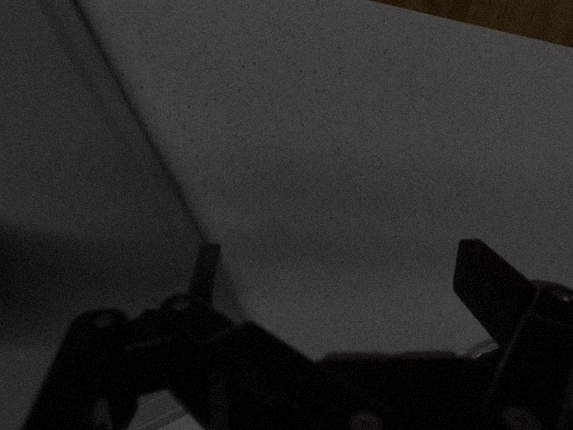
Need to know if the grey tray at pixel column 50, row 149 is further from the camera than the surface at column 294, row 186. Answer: no
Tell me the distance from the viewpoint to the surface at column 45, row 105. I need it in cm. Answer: about 28.1 centimetres
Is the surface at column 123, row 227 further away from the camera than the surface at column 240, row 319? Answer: no
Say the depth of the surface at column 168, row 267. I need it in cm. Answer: about 34.6 centimetres
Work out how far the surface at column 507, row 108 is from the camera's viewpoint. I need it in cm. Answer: about 38.5 centimetres
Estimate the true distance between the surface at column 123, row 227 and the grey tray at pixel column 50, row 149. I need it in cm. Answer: about 7.5 centimetres
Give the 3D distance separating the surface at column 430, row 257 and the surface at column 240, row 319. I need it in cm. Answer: about 18.7 centimetres
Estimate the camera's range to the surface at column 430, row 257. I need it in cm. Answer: about 42.2 centimetres
